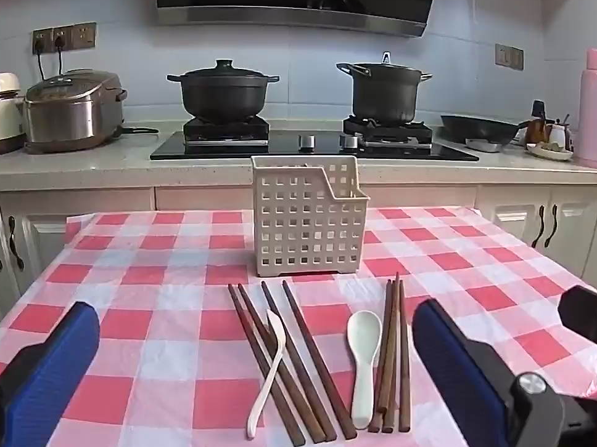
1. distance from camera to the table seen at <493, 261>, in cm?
52.2 cm
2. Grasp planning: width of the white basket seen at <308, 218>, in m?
0.146 m
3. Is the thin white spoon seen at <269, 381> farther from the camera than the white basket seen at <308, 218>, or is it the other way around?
The white basket
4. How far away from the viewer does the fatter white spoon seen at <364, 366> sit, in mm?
302 mm
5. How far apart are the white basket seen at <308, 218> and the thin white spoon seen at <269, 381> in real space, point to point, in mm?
231 mm
